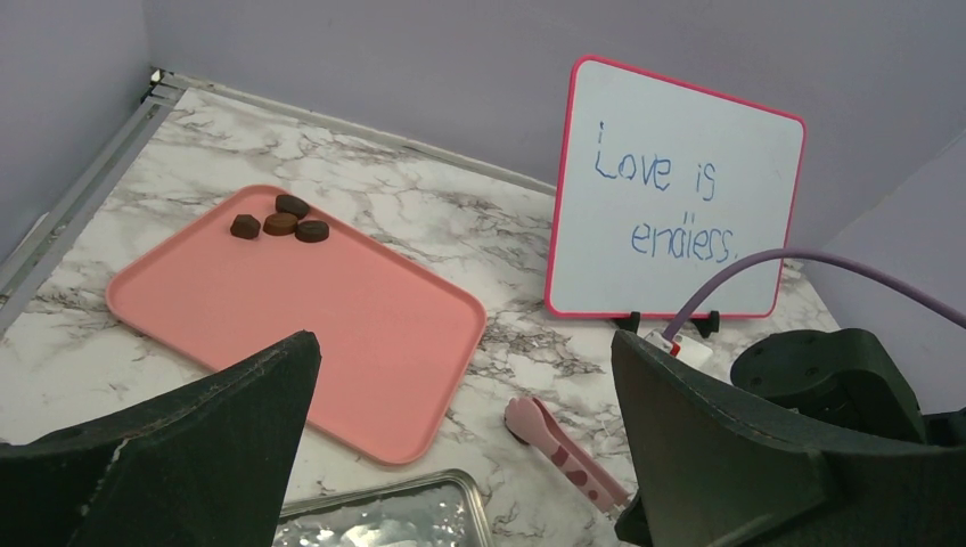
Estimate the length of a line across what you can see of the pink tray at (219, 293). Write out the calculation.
Actual size: about 31.0 cm
Edges: (170, 238), (453, 392)
Size in pixels = sqrt((453 - 170)^2 + (392 - 238)^2) = 322 px
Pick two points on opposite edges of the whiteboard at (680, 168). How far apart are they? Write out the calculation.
Actual size: about 29.6 cm
Edges: (661, 316), (691, 85)
Size in pixels = sqrt((691 - 661)^2 + (316 - 85)^2) = 233 px
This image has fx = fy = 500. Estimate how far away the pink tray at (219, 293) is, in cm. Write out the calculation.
Depth = focal length * actual size / size in pixels = 500 * 31.0 / 322 = 48.1 cm
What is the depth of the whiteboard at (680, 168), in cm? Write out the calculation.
Depth = focal length * actual size / size in pixels = 500 * 29.6 / 233 = 63.5 cm
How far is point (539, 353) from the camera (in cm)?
56.4
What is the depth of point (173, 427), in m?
0.079
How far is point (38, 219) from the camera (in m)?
0.468
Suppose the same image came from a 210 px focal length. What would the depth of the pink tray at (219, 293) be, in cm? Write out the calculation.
Depth = focal length * actual size / size in pixels = 210 * 31.0 / 322 = 20.2 cm
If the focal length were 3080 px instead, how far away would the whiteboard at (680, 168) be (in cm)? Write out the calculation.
Depth = focal length * actual size / size in pixels = 3080 * 29.6 / 233 = 391.3 cm
